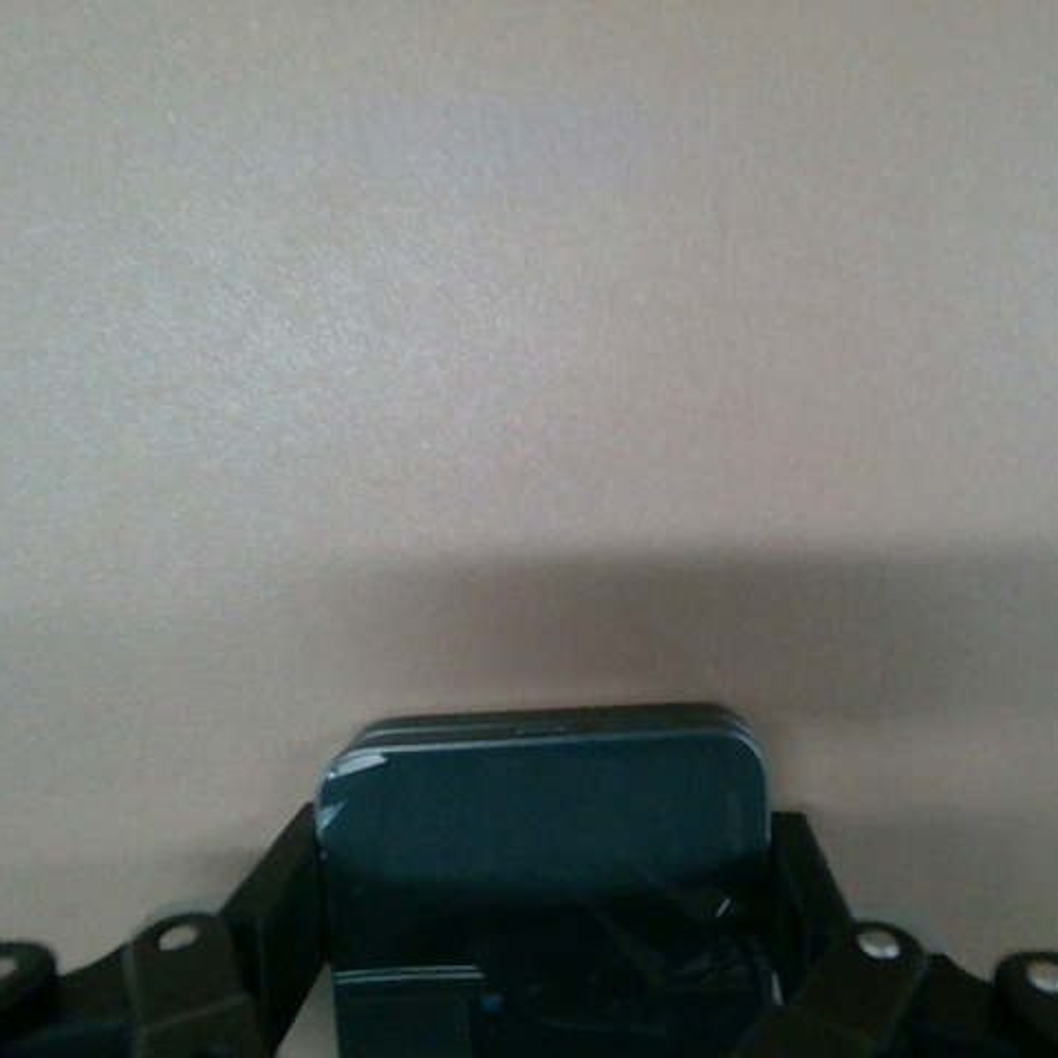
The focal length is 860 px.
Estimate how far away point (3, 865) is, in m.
0.148
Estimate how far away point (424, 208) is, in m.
0.145
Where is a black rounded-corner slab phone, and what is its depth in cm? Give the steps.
Position in the image: (547, 876)
Endpoints: (327, 892), (767, 878)
Apparent size = √((767 - 327)² + (892 - 878)²) = 440 px
Physical size ≈ 7.1 cm
Depth = focal length × physical size / apparent size = 860 × 7.1 / 440 = 13.9 cm
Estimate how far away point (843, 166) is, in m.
0.148
